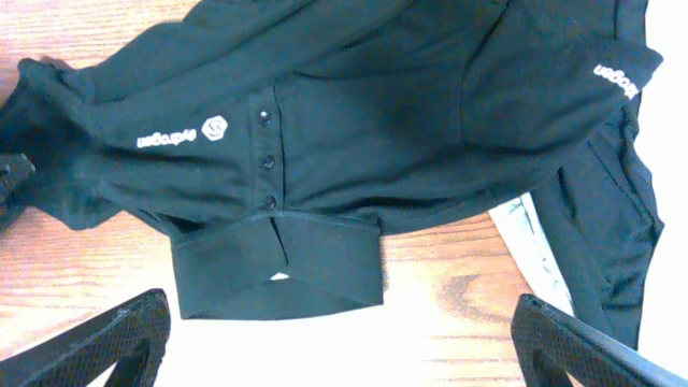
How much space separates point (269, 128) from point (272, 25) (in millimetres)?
100

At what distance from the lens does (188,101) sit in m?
0.34

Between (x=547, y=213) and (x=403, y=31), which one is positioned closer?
(x=547, y=213)

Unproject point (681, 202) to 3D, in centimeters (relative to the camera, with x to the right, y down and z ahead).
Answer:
(27.6, 0.9, 28.1)

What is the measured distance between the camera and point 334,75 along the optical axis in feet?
1.11

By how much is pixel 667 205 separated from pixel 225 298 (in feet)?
1.26

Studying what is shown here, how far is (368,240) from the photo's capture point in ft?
1.02

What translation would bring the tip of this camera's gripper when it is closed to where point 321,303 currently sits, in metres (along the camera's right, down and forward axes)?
(-0.017, 0.068, 0.225)

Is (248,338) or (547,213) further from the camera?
(248,338)

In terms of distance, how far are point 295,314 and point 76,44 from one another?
355 mm

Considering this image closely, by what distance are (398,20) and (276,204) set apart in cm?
20.9

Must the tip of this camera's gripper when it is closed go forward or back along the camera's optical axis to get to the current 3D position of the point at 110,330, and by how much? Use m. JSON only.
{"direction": "back", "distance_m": 0.023}

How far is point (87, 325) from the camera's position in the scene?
2.79 inches

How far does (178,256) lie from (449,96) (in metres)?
0.29

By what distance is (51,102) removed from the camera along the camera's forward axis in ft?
1.15

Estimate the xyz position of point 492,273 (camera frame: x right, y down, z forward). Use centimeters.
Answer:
(13.9, 7.5, 31.7)

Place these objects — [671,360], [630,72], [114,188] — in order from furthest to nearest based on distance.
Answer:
[114,188]
[630,72]
[671,360]

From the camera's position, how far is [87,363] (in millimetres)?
66

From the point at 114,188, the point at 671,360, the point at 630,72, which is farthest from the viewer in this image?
the point at 114,188

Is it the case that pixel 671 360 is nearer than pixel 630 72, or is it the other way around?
pixel 671 360

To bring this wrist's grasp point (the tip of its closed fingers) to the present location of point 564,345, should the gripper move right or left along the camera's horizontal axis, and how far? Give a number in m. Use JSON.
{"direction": "right", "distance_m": 0.048}

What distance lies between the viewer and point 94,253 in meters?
0.34

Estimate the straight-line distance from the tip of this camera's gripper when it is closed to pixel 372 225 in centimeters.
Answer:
22.1

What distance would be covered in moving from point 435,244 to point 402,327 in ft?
0.27

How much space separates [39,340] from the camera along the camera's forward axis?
32.9cm

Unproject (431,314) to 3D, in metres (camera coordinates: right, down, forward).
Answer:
(0.082, 0.111, 0.316)

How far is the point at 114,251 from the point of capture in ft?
1.10
